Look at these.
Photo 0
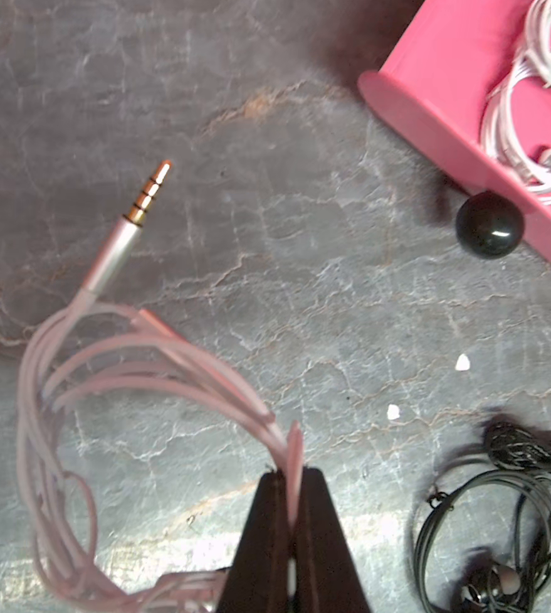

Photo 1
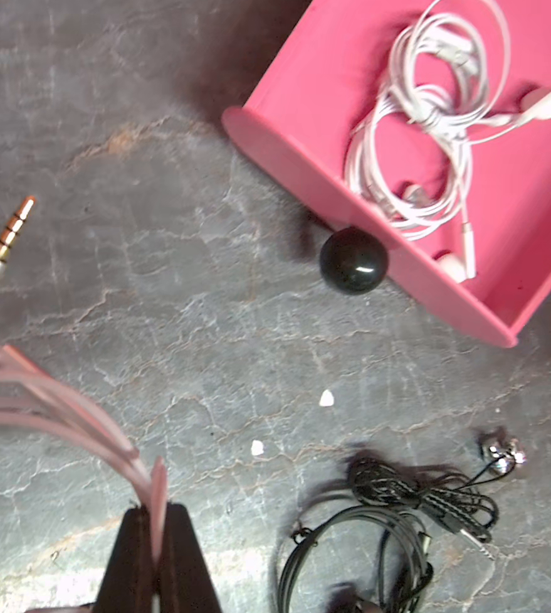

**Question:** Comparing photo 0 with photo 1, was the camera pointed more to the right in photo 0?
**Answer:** no

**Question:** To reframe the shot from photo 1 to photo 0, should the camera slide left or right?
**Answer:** left

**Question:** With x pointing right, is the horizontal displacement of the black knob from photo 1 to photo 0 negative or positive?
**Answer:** positive

